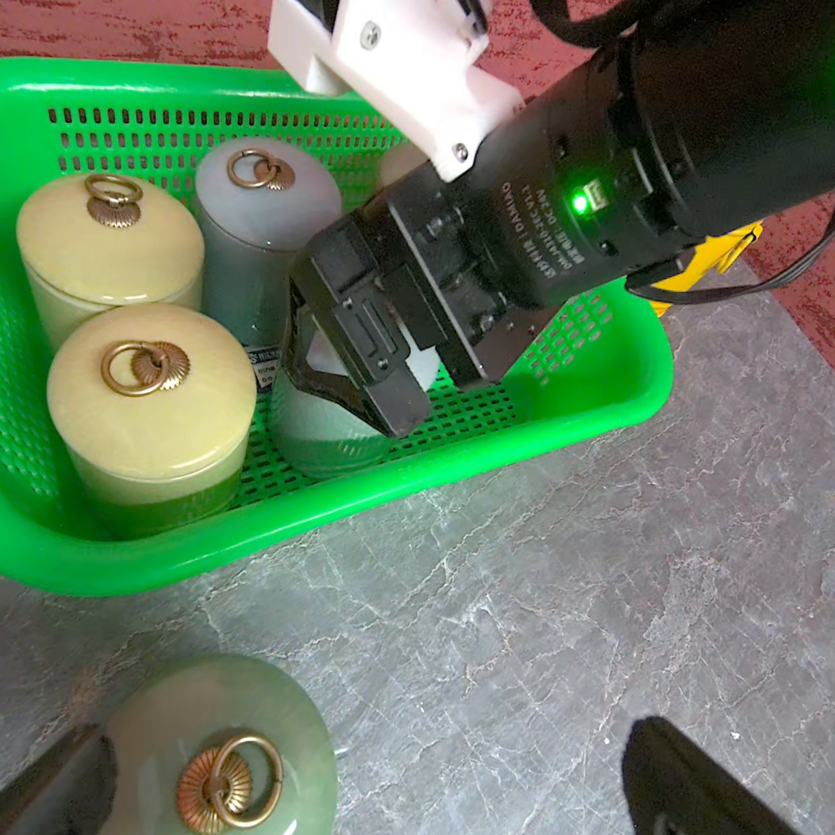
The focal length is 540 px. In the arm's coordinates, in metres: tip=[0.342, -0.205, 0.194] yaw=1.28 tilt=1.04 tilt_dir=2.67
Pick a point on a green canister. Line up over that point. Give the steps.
Green canister: pixel (213, 795)
Where the gripper would land: (284, 766)
Offset right in the picture ≈ -0.021 m
Offset up in the picture ≈ -0.007 m
Picture right, in the arm's axes = (cos(yaw), sin(yaw)) = (cos(1.28), sin(1.28)) = (0.287, 0.958)
Picture up, in the arm's axes = (-sin(yaw), cos(yaw)) = (-0.958, 0.287)
Move = offset right · picture right + offset up · picture up = -0.021 · (0.287, 0.958) + (-0.007) · (-0.958, 0.287) = (0.001, -0.022) m
New position = tip + move = (0.342, -0.205) + (0.001, -0.022) = (0.343, -0.227) m
Length of the move = √(0.001² + (-0.022)²) = 0.022 m
Lined up before the move (within 0.02 m)? 0.022 ≥ 0.02, so no
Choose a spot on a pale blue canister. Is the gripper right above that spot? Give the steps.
Pale blue canister: pixel (324, 441)
Where the gripper would land: (284, 766)
Offset right in the picture ≈ 0.017 m
Offset up in the picture ≈ 0.140 m
Picture right, in the arm's axes = (cos(yaw), sin(yaw)) = (cos(1.28), sin(1.28)) = (0.287, 0.958)
Picture up, in the arm's axes = (-sin(yaw), cos(yaw)) = (-0.958, 0.287)
Move = offset right · picture right + offset up · picture up = 0.017 · (0.287, 0.958) + 0.140 · (-0.958, 0.287) = (-0.129, 0.056) m
New position = tip + move = (0.342, -0.205) + (-0.129, 0.056) = (0.213, -0.149) m
Length of the move = √((-0.129)² + 0.056²) = 0.141 m
Lined up (within 0.02 m)? 0.141 ≥ 0.02, so no
